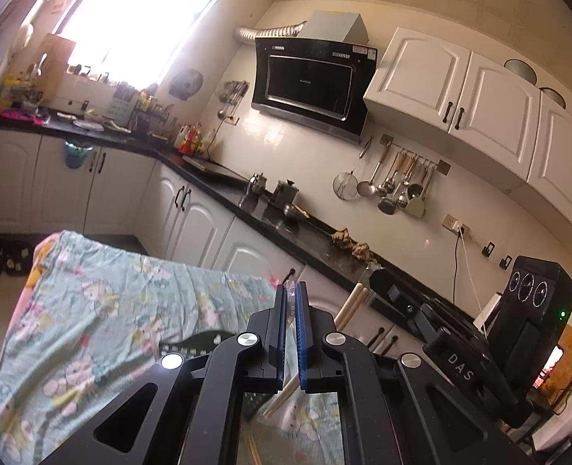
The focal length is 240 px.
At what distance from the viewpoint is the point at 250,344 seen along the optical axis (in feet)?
0.244

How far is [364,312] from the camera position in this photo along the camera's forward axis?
2.488ft

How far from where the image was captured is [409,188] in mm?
1142

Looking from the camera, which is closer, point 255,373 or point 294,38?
point 255,373

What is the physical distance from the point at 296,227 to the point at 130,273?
776mm

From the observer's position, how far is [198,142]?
1.738m

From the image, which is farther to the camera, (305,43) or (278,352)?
(305,43)

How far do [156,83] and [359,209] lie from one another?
183.5 cm

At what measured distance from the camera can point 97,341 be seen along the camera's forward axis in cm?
30.3

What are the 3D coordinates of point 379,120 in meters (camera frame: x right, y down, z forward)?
(0.529, -0.633, 1.189)

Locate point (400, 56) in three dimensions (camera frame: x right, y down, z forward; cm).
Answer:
(59.1, -91.4, 89.3)

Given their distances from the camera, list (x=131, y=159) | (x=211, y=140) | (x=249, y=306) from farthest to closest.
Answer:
(x=211, y=140) → (x=131, y=159) → (x=249, y=306)

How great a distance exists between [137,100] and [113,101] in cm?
21.0

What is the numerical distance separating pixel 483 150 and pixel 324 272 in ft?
2.908

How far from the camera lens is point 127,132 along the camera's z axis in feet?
4.459

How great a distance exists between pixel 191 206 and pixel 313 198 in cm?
71.2

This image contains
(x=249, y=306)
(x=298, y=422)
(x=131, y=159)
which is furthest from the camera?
(x=131, y=159)

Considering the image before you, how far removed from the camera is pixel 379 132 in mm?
1262

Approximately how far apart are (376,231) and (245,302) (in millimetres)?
881

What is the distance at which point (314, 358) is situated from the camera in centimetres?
7.3

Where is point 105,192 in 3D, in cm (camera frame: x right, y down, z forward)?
(-111.3, -25.0, 116.9)

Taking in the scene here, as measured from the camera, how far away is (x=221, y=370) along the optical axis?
0.201 ft

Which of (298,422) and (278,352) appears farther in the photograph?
(298,422)
